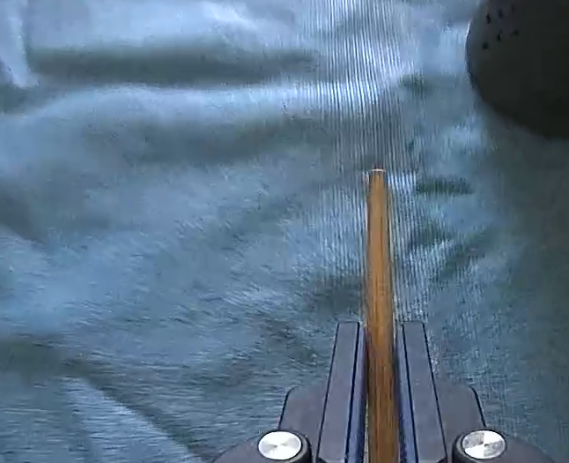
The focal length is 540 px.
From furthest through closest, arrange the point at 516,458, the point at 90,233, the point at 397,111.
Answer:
the point at 397,111 > the point at 90,233 > the point at 516,458

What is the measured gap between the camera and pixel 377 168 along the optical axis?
18.4 centimetres

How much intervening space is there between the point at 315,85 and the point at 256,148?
3.6cm

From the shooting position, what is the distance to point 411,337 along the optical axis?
0.11 meters

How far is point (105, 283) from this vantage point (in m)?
0.17

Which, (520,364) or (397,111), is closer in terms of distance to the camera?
(520,364)

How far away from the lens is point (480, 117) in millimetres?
194

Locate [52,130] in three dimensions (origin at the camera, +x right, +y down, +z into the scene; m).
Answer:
(-0.090, -0.037, 0.193)

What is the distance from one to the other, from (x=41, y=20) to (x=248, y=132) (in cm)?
12.2

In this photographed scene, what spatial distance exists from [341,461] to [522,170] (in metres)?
0.14

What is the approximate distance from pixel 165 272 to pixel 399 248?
0.07 m

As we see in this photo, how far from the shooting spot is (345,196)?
0.590ft

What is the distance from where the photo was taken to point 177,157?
0.613 ft

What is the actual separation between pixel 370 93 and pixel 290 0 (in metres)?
0.06

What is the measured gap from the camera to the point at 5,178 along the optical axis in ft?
0.60

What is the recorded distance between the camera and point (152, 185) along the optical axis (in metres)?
0.18

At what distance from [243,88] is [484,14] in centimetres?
9.6

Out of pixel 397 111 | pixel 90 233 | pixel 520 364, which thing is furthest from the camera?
pixel 397 111

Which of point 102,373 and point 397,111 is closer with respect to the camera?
point 102,373

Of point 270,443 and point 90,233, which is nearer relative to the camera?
point 270,443

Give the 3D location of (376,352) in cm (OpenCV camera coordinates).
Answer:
(2.0, 2.8, 12.1)

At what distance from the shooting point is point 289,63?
20.6cm

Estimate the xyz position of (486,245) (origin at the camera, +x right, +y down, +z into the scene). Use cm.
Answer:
(6.7, 0.5, 17.2)
